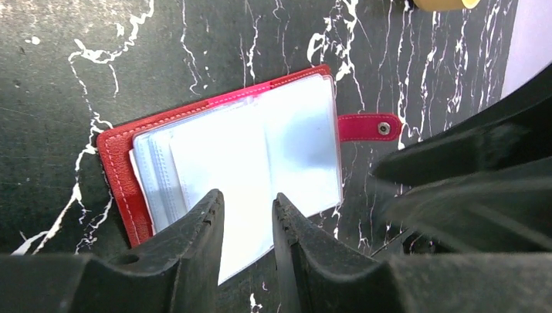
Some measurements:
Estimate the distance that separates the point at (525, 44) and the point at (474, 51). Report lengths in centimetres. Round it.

22

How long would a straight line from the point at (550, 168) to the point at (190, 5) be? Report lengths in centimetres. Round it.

17

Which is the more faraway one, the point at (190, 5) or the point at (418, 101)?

point at (418, 101)

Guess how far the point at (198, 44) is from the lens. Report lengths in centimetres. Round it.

16

